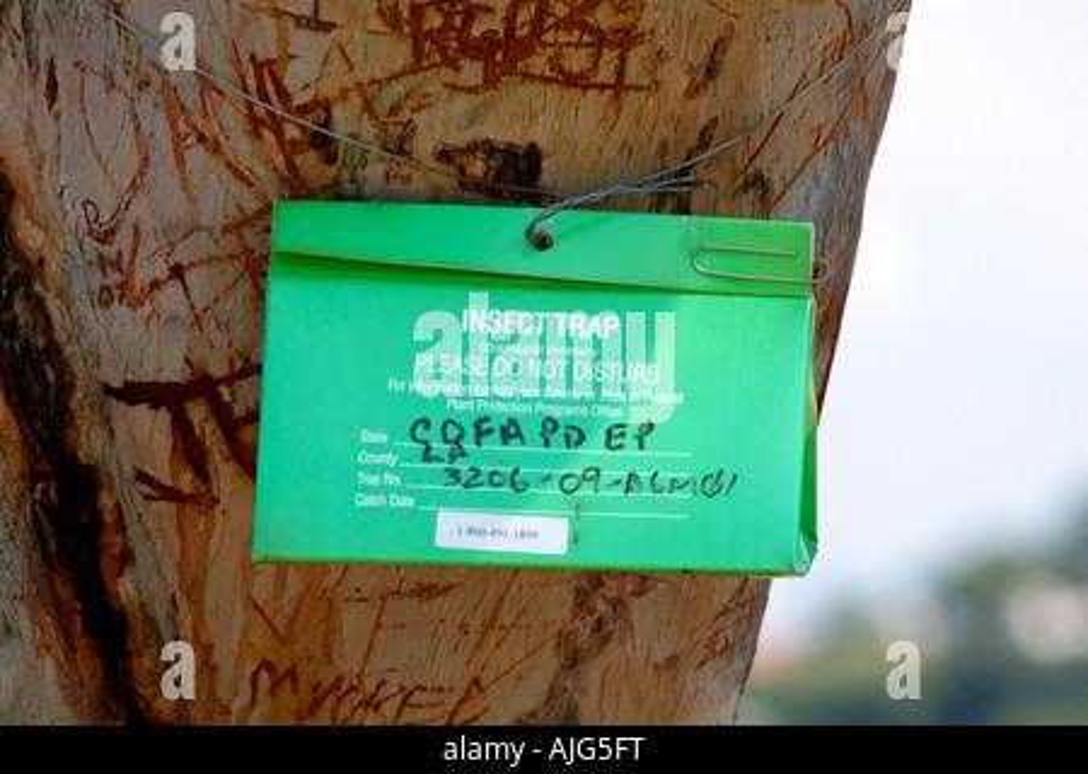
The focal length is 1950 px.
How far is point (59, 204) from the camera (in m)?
0.674
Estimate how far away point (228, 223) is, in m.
0.676
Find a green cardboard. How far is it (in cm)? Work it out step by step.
Location: (537, 390)
Edge pixels: (267, 380), (813, 400)
Size in pixels = √((813 - 267)² + (400 - 380)²) = 546 px
True size ≈ 18.6 cm
Distance = focal length × true size / size in pixels = 1950 × 18.6 / 546 = 66.4 cm
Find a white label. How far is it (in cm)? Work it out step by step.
Location: (501, 533)
Edge pixels: (436, 528), (564, 538)
Size in pixels = √((564 - 436)² + (538 - 528)²) = 128 px
True size ≈ 4.4 cm
Distance = focal length × true size / size in pixels = 1950 × 4.4 / 128 = 67.0 cm
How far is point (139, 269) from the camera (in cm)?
67.9
